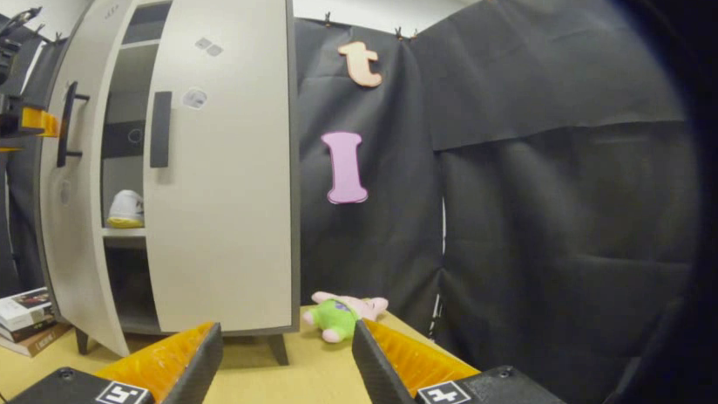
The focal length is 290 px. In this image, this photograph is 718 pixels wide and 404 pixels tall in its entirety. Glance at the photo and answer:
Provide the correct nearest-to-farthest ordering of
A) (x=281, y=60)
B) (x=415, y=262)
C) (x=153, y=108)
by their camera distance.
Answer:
(x=153, y=108) → (x=281, y=60) → (x=415, y=262)

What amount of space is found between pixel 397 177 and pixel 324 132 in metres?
0.349

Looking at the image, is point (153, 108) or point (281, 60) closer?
point (153, 108)

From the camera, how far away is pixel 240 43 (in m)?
0.403

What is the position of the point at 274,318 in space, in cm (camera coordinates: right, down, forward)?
(-14.6, 24.5, 45.3)

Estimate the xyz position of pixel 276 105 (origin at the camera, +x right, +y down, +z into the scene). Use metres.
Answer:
(-0.133, -0.193, 0.443)

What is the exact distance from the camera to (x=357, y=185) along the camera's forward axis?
3.330ft

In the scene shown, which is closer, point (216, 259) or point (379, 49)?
point (216, 259)

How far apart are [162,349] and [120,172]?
0.748 metres

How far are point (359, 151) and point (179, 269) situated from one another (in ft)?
2.631

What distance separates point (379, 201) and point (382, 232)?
0.139m

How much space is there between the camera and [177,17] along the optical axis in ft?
1.106

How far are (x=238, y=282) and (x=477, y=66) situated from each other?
1125 millimetres

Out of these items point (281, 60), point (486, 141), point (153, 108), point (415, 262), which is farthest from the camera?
point (415, 262)

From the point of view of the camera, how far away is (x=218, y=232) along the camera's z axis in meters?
0.402

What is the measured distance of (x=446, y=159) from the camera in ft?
3.699

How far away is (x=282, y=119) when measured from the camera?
1.478ft

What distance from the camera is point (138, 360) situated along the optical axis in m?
0.069

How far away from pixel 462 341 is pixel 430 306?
254 millimetres

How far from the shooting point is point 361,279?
1062mm

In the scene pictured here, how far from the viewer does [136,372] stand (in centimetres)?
6.2

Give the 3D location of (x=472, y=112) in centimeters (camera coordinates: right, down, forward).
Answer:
(46.1, -38.1, 97.1)
